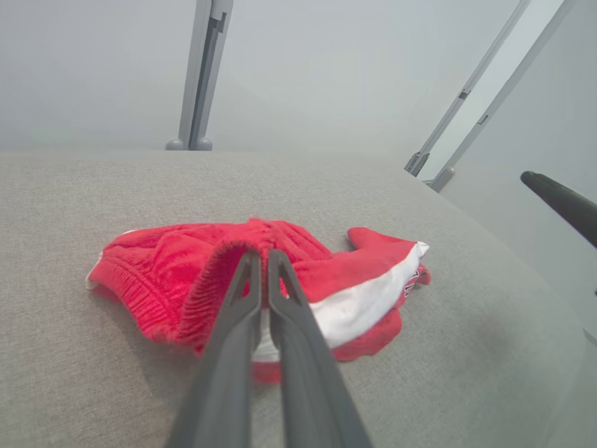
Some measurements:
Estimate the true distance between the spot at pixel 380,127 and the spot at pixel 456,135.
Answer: Straight-line distance, the spot at pixel 380,127 to the spot at pixel 456,135: 398 mm.
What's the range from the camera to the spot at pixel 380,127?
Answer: The spot at pixel 380,127 lies at roughly 1092 mm from the camera.
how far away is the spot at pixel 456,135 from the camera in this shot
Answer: The estimated depth of the spot at pixel 456,135 from the camera is 1284 mm.
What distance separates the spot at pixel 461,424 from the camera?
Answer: From the viewpoint of this photo, the spot at pixel 461,424 is 251 mm away.
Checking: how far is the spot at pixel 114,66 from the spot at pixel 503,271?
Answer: The estimated distance from the spot at pixel 503,271 to the spot at pixel 114,66 is 729 mm.
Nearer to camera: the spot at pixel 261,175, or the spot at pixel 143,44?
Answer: Depth-wise, of the spot at pixel 261,175 and the spot at pixel 143,44, the nearer is the spot at pixel 261,175.
